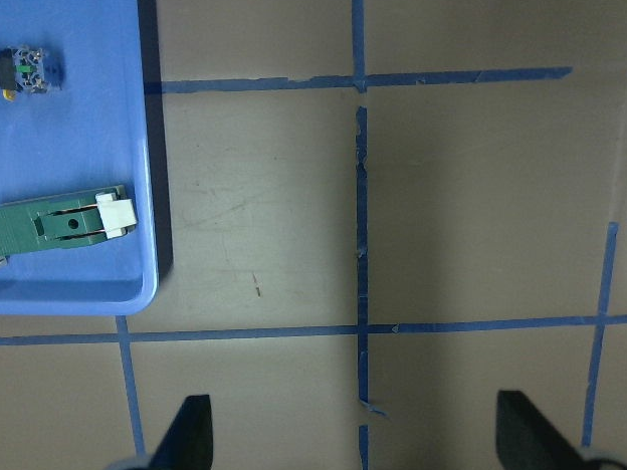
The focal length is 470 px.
Distance of the spot at (59,151) from camera < 0.2 m?
=> No
Distance of the spot at (175,153) from camera < 0.6 m?
=> Yes
Distance of the spot at (264,191) from camera < 0.2 m?
=> No
Distance of the spot at (384,451) from camera < 0.2 m?
=> No
Distance of the spot at (207,434) from camera < 0.06 m?
=> No
Distance of the spot at (144,65) from camera < 0.89 m?
=> Yes
How far is the spot at (480,223) from where the picture was taken in metres? Just the number.
=> 0.443
How far is the spot at (264,191) to the spot at (384,451) in metres? Just the number.
=> 0.311
